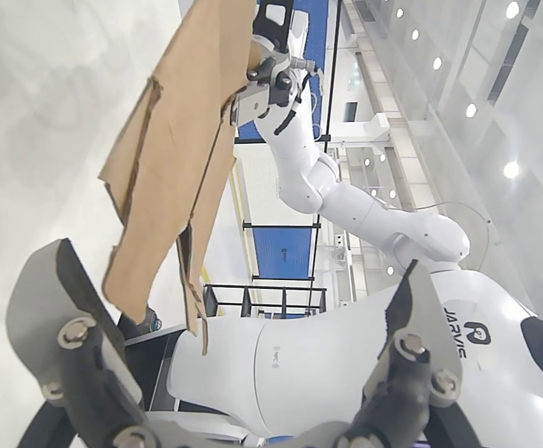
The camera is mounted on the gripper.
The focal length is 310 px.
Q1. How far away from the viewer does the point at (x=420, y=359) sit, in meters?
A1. It's about 0.079 meters away.

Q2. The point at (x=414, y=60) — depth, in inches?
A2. 233.8 inches from the camera.

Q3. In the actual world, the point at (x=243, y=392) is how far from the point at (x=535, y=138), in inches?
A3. It comes to 193.2 inches.

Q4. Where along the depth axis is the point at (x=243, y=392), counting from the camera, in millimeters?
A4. 508 millimeters from the camera.

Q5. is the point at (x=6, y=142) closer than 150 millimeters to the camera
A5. nope

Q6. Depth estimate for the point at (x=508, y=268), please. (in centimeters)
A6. Its depth is about 415.7 centimeters.

